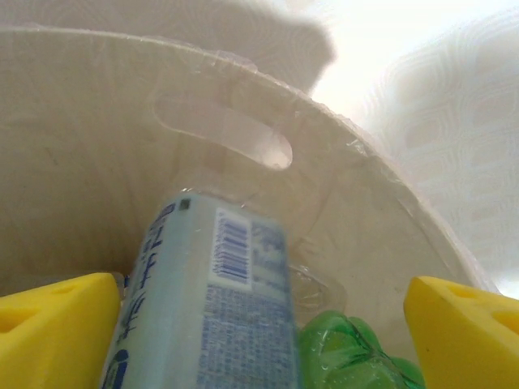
Does the ray from the fingers go within 4 cm of the bin located at (98, 121)? True or false?
false
Right or left: which way to slide the gripper toward the green bottle located at (349, 356)?
It's right for the green bottle located at (349, 356).
Is the bin located at (98, 121) still farther away than 20 cm along the line the tool tip is pointing? True or false?
false
